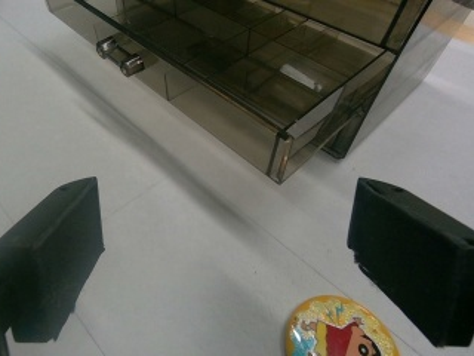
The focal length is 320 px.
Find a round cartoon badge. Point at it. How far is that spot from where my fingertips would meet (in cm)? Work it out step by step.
Where the fingertips would meet: pixel (221, 196), depth ≈ 11.2 cm
Round cartoon badge: pixel (335, 330), depth ≈ 13.2 cm
Forward = object depth − fingertip depth = 13.2 − 11.2 = 2.0 cm
Right of the fingertips ≈ 4.8 cm
Down from the fingertips ≈ 5.6 cm
Distance = √(forward² + right² + down²) = √(2.0² + 4.8² + 5.6²) = 7.6 cm
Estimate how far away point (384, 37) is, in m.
0.144
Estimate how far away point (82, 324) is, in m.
0.136
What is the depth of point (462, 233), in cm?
6.6
